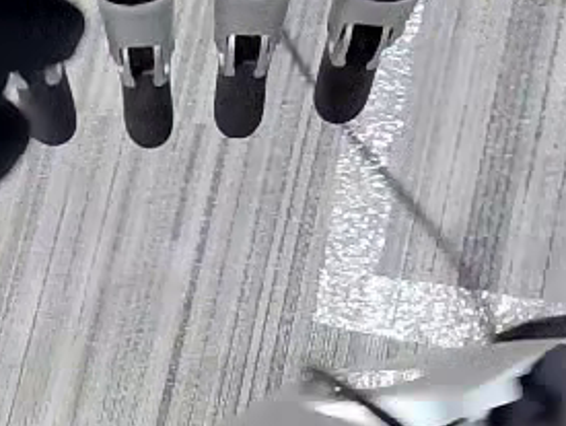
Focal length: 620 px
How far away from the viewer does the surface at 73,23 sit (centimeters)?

About 6.4 centimeters.

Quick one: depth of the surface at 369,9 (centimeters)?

About 13.5 centimeters.

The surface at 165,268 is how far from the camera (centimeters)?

About 67.6 centimeters.

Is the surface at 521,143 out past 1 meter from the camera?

No.

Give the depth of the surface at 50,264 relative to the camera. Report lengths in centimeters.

About 70.9 centimeters.

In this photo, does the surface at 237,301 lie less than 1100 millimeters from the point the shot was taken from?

Yes.

